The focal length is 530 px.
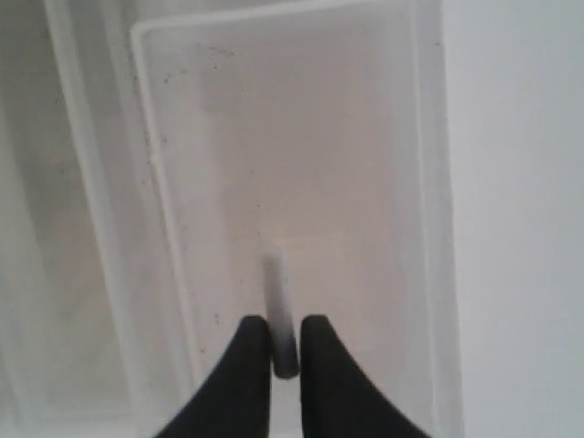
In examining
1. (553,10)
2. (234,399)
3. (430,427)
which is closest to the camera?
(234,399)

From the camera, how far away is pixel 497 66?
15.7cm

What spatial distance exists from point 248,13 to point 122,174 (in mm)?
64

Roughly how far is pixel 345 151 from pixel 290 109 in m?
0.021

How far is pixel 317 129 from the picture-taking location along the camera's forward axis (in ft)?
0.531

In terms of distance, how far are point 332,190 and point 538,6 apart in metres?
0.079

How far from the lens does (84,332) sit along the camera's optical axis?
7.45 inches

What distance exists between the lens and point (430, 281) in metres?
0.171

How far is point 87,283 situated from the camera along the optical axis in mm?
184

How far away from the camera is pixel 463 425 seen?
190mm

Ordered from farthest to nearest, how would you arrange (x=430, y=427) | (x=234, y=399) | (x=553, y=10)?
1. (x=430, y=427)
2. (x=553, y=10)
3. (x=234, y=399)

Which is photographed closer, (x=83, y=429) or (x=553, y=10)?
(x=553, y=10)

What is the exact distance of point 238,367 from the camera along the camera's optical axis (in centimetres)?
9.2

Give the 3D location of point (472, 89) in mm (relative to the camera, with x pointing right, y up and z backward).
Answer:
(54, 39, -158)

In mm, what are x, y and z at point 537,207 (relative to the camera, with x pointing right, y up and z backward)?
(78, 4, -169)

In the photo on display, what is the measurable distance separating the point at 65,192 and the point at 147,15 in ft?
0.206

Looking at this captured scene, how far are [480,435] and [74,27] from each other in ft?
0.627

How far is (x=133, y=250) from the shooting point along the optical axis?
178 mm

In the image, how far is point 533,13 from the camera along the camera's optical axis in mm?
153

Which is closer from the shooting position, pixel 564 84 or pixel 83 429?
pixel 564 84

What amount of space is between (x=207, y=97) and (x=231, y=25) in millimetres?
23

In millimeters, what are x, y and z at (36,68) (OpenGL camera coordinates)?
(-78, 46, -162)

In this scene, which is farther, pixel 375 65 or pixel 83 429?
pixel 83 429
